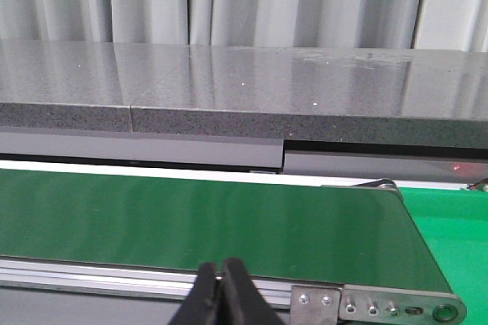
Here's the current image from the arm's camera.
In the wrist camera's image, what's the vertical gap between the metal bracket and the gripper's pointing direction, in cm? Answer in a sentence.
Measured in the wrist cam image, the metal bracket's vertical distance from the end effector's aim line is 11.7 centimetres down.
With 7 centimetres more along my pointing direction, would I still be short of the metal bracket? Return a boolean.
True
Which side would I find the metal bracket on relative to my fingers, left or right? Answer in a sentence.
In this image, the metal bracket sits on the gripper's right.
